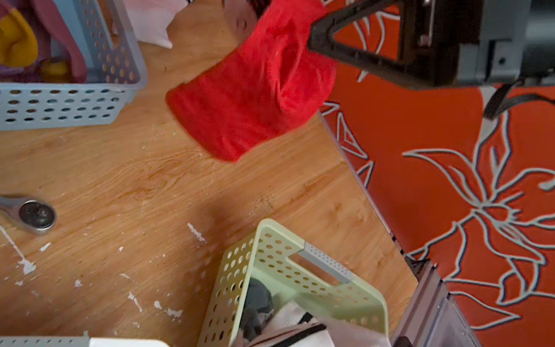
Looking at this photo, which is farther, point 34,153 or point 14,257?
point 34,153

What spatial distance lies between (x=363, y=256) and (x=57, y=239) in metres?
0.468

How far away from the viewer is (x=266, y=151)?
0.532 m

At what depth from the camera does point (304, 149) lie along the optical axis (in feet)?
1.981

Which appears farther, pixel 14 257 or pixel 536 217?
pixel 536 217

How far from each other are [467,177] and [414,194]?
3.83 inches

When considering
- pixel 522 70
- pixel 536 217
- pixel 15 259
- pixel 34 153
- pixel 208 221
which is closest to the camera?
pixel 522 70

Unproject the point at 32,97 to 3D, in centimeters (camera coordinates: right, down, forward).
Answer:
(-21.0, -6.2, 26.2)

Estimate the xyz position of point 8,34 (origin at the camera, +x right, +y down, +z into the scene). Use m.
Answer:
(-0.242, -0.118, 0.274)

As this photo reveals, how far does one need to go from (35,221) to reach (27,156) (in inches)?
2.76

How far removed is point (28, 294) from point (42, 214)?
0.064m

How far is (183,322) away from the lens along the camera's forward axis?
1.099 ft

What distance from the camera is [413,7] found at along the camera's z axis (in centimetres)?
23.6

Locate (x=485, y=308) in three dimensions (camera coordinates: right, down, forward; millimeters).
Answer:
(403, 251, 712)

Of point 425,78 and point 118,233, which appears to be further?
point 118,233

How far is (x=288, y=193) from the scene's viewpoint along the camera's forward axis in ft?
1.735

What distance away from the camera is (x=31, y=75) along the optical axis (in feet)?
1.029

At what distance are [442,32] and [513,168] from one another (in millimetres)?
493

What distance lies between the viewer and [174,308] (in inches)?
13.14

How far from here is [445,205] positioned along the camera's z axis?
694 millimetres

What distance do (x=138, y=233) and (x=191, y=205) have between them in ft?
0.256

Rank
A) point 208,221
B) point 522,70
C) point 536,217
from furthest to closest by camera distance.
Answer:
point 536,217 > point 208,221 > point 522,70

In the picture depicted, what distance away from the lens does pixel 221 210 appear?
428 mm
